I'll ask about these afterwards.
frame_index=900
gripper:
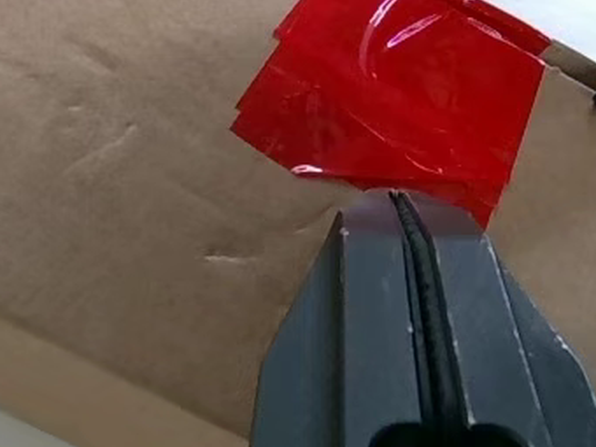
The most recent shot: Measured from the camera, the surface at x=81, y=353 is 8.9 centimetres away.
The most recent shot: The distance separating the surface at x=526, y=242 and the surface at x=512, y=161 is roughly 1.6 centimetres.
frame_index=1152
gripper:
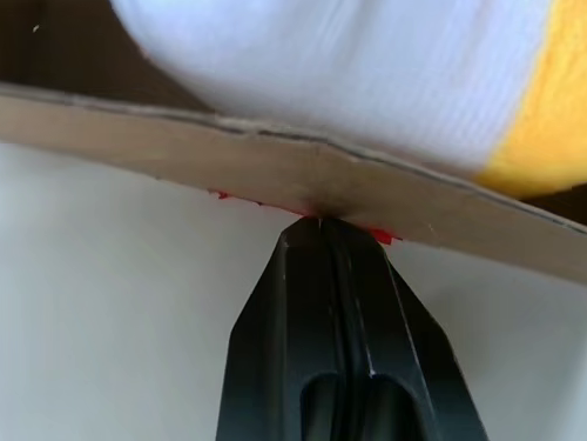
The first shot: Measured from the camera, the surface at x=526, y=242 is 11.3 centimetres away.
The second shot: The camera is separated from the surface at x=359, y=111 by 6.9 centimetres.
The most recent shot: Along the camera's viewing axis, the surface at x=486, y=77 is 6.5 centimetres out.
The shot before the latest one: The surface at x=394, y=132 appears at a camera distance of 11.5 centimetres.
